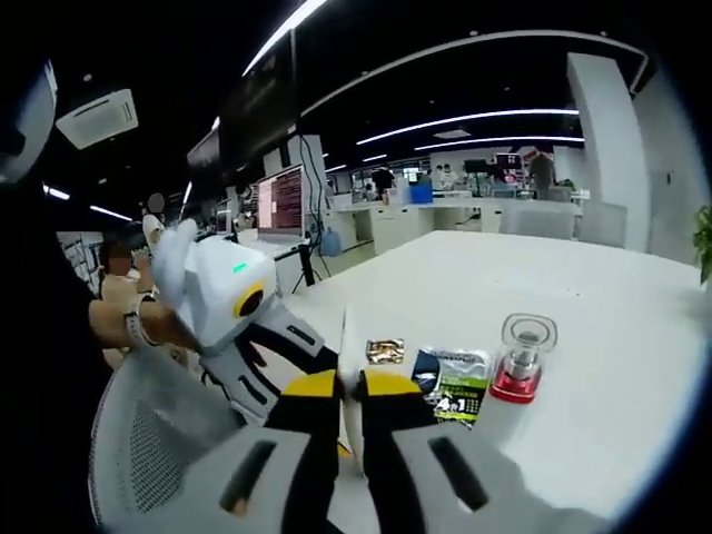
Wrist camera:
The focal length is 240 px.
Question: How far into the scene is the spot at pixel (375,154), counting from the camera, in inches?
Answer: Depth: 204.4 in.

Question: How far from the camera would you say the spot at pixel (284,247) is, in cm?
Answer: The spot at pixel (284,247) sits about 67.0 cm away.

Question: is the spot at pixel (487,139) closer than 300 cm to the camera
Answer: no

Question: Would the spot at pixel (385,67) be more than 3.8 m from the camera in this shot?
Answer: no

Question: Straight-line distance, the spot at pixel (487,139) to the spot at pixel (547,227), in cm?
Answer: The distance is about 492.8 cm.

